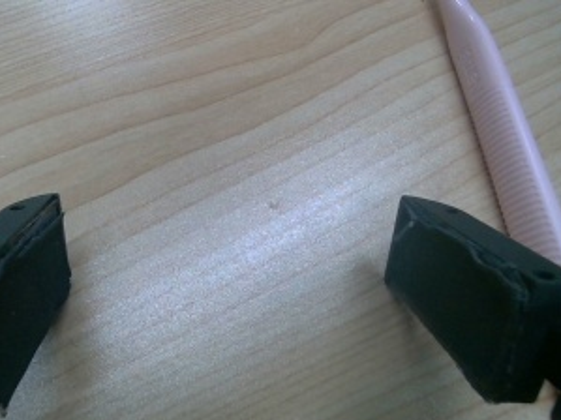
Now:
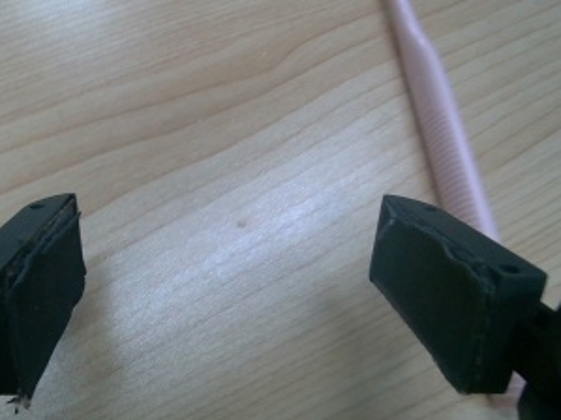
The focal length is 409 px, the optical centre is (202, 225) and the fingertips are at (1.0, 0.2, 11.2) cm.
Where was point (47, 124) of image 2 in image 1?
[67, 99]
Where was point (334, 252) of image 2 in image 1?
[376, 237]
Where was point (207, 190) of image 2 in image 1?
[236, 169]
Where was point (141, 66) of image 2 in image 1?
[166, 42]
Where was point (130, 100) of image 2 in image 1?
[154, 75]
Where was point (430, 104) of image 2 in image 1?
[481, 82]
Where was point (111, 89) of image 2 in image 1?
[134, 64]
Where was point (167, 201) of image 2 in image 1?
[193, 180]
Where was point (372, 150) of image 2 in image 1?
[415, 130]
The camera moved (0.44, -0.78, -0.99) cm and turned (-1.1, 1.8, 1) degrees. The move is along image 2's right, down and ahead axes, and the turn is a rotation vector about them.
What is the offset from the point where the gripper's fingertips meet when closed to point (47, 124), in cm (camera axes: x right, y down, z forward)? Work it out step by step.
Match in image 1: (67, 99)
Lens distortion: small
With the camera's turn undone = (67, 99) rotated by (1.1, -1.8, -1) degrees = (49, 91)
Disparity in y = 91 − 124 = -33 px
Pixels from centre = 91 − 225 = -134 px
Depth = (focal length × move down − pixels from centre × move ahead) / disparity = (409 × (-0.78) − (-134) × (-0.99)) / (-33) = (-319.02 − 132.66) / (-33) = -451.68 / (-33) = 13.7 cm
Right of the camera = (x − centre x) × depth / focal length = (47 − 202) × 13.7 / 409 = -5.2 cm
Down from the camera = (y − centre y) × depth / focal length = (124 − 225) × 13.7 / 409 = -3.4 cm
From the fingertips = (right, down, depth) − fingertips = (-5.2, -3.4, 13.7) − (1.0, 0.2, 11.2) = (-6.2, -3.6, 2.5) cm
If I closed now, would that point be between the fingertips? no
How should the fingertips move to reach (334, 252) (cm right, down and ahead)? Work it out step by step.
Match in image 1: (376, 237)
Lens distortion: small
With the camera's turn undone = (376, 237) rotated by (1.1, -1.8, -1) degrees = (361, 226)
Disparity in x = 361 − 334 = 27 px
Pixels from centre = 361 − 202 = 159 px
Depth = (focal length × move right − pixels from centre × move ahead) / disparity = (409 × 0.44 − 159 × (-0.99)) / 27 = (179.96 − (-157.41)) / 27 = 337.37 / 27 = 12.5 cm
Right of the camera = (x − centre x) × depth / focal length = (334 − 202) × 12.5 / 409 = 4.0 cm
Down from the camera = (y − centre y) × depth / focal length = (252 − 225) × 12.5 / 409 = 0.8 cm
From the fingertips = (right, down, depth) − fingertips = (4.0, 0.8, 12.5) − (1.0, 0.2, 11.2) = (3.0, 0.6, 1.3) cm
If I closed now, would that point be between the fingertips? maybe
